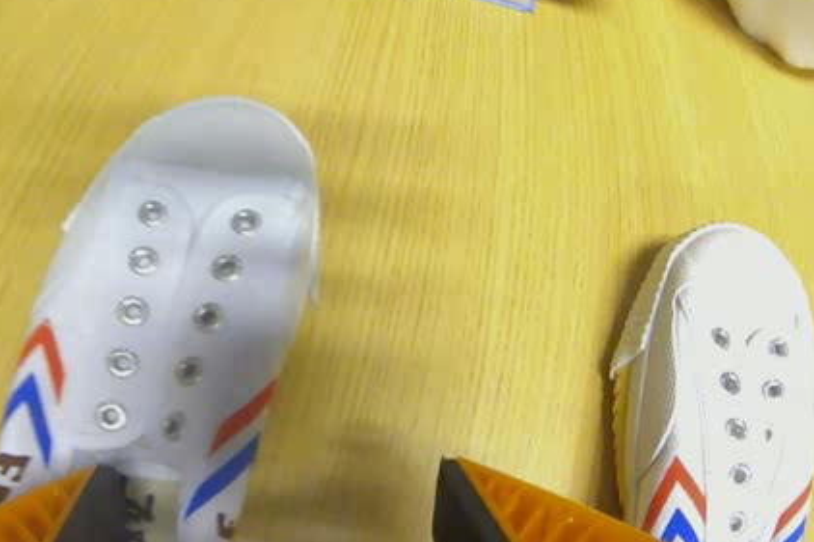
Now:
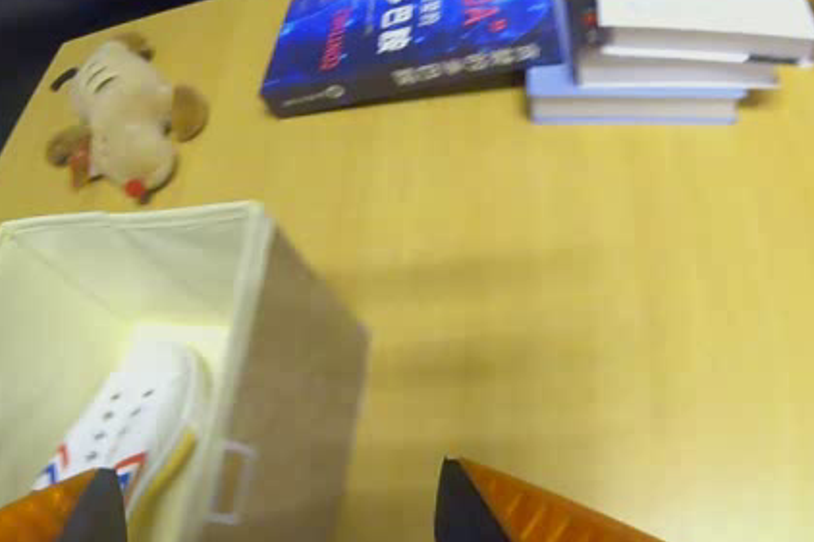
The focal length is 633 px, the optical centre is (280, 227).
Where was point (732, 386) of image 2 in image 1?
[394, 341]
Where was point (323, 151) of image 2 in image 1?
out of view
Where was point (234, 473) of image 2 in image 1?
out of view
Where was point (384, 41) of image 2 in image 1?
out of view
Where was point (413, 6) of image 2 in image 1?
out of view
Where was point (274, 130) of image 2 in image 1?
out of view
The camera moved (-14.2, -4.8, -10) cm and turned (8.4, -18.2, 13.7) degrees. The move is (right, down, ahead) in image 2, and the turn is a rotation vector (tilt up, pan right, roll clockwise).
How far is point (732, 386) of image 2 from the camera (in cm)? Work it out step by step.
Match in image 1: (394, 341)
Lens distortion: too large to triangulate
Depth by eye ~ 28.8 cm
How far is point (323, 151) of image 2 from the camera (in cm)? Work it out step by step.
Match in image 1: out of view, so can't triangulate
Depth by eye ~ 54.0 cm
